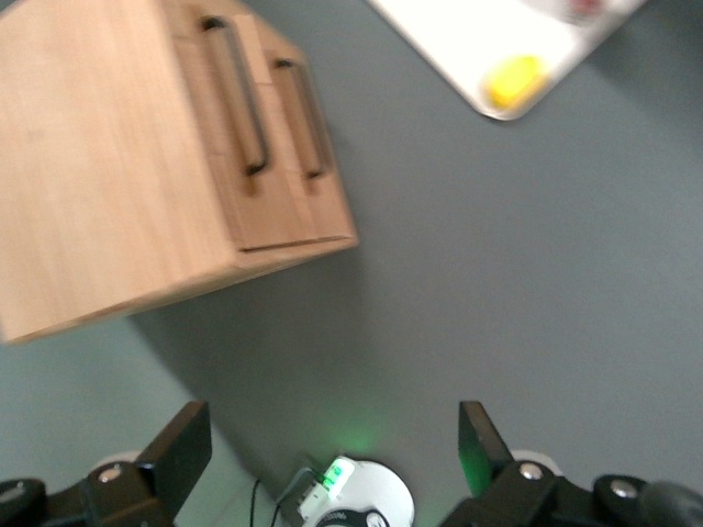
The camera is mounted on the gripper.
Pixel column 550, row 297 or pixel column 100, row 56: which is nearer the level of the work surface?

Pixel column 550, row 297.

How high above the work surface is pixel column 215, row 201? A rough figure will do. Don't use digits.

Three hundred forty millimetres.

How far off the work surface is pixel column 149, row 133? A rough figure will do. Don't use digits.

Three hundred forty-one millimetres.

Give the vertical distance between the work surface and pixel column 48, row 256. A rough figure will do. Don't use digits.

Three hundred forty-three millimetres.

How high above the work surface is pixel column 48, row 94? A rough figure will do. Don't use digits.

Three hundred forty-one millimetres.

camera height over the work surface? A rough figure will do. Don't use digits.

Six hundred fifty-five millimetres.

